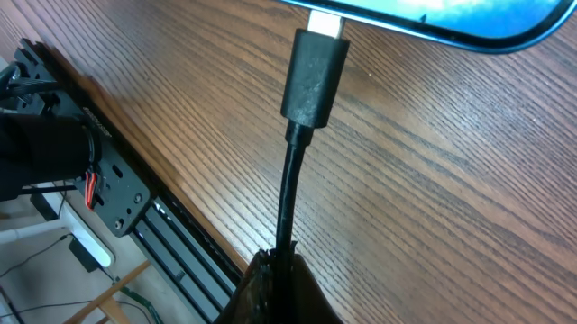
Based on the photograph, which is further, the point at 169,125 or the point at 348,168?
the point at 169,125

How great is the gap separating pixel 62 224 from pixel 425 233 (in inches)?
75.40

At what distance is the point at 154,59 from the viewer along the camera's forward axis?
11.57 inches

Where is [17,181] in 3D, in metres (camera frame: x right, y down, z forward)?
(-0.206, 0.016, 0.223)

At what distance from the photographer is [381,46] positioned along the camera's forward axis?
0.726 feet

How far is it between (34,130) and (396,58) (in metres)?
0.29

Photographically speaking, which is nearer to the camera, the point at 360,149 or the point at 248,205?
the point at 360,149

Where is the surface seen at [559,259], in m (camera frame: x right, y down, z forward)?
(0.184, 0.067, 0.195)

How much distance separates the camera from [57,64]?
335 millimetres

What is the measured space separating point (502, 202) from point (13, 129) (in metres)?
0.37

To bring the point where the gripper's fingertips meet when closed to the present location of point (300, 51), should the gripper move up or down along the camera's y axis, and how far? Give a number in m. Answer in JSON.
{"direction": "up", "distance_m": 0.066}

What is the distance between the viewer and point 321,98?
0.08 metres

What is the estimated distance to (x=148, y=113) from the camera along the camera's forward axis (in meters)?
0.30

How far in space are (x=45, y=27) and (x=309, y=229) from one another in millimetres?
385

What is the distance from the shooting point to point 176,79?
11.27 inches

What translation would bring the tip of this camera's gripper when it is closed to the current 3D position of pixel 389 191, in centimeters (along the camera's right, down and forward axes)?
(8.1, -1.1, 13.3)

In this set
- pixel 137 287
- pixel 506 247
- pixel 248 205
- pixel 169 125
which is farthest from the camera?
pixel 137 287

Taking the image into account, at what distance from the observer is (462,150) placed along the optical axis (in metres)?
0.21

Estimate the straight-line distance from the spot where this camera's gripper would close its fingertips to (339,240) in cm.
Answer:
15.9

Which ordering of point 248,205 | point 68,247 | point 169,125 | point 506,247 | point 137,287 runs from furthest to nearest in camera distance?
1. point 68,247
2. point 137,287
3. point 169,125
4. point 248,205
5. point 506,247

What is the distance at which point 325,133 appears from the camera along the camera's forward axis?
0.792ft

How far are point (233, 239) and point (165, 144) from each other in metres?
0.12

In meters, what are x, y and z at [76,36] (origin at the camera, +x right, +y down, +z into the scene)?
(-0.237, -0.141, 0.328)

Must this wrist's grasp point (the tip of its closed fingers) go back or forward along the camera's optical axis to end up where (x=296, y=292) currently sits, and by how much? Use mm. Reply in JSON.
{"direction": "back", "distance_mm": 29}

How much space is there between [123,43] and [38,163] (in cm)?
14.8

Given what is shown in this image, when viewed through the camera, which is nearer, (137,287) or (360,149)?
(360,149)

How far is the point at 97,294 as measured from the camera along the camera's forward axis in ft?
5.16
